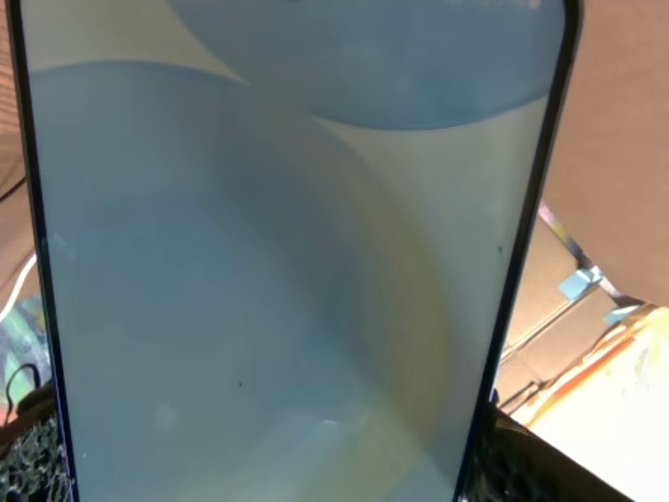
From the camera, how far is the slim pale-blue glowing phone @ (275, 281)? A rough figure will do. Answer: 8 cm
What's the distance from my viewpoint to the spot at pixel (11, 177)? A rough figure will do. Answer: 41 cm
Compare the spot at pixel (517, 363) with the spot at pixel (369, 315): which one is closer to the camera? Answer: the spot at pixel (369, 315)
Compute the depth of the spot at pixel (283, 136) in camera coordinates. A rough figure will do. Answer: 7 cm
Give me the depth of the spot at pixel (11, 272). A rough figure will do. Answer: 61 cm
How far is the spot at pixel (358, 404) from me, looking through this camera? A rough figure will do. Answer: 8 cm
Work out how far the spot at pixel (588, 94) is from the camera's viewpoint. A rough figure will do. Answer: 59 cm
